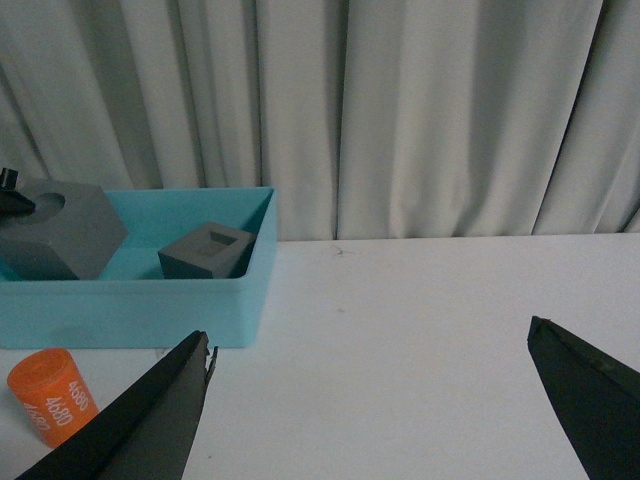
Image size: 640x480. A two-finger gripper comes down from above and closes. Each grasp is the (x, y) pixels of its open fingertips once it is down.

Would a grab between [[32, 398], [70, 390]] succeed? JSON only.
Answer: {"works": false, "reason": "too_narrow"}

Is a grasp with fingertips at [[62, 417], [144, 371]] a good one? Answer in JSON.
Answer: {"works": false, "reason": "slips"}

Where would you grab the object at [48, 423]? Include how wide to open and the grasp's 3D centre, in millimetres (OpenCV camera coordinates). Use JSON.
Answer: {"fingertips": [[6, 417], [94, 368]], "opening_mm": 68, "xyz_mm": [-230, 126, 340]}

